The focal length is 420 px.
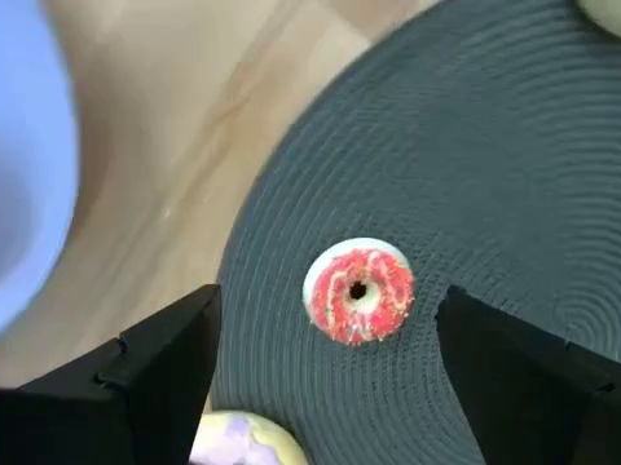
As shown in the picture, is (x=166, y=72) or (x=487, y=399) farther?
(x=166, y=72)

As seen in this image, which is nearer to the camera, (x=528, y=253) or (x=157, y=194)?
(x=157, y=194)

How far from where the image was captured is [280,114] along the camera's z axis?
17.7 centimetres

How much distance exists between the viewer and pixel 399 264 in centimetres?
18.3

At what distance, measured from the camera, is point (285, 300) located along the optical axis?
199 mm

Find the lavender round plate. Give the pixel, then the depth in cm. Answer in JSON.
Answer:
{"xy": [4, 194], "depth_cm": 16.1}

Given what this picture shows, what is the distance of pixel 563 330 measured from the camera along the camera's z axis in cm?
22.9

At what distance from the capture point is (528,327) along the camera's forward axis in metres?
0.083

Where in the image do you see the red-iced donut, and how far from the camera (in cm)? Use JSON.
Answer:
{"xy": [359, 291], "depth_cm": 18.3}

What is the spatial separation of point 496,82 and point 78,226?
0.192m

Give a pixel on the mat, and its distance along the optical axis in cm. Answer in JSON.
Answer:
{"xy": [554, 168], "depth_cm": 20.1}

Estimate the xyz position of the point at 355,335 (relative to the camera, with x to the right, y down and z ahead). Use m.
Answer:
(0.020, 0.046, 0.187)

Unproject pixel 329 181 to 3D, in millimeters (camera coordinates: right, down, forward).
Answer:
(8, -23, 186)

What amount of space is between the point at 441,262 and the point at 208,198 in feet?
0.377

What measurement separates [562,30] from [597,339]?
0.163 meters

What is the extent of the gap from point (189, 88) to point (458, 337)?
0.138m

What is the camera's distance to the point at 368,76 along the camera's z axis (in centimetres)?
17.7

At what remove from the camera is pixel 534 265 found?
0.703ft

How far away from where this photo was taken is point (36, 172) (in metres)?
0.155

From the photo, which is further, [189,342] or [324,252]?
[324,252]
